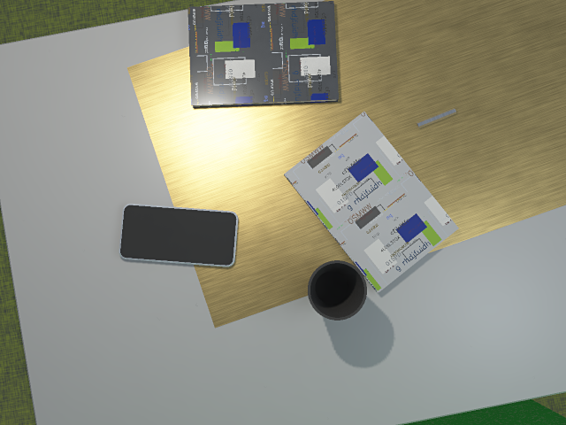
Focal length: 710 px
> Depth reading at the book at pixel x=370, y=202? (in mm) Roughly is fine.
889
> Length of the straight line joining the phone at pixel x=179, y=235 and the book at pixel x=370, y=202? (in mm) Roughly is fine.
244
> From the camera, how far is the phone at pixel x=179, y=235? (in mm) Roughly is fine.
890
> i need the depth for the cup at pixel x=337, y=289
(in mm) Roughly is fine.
890
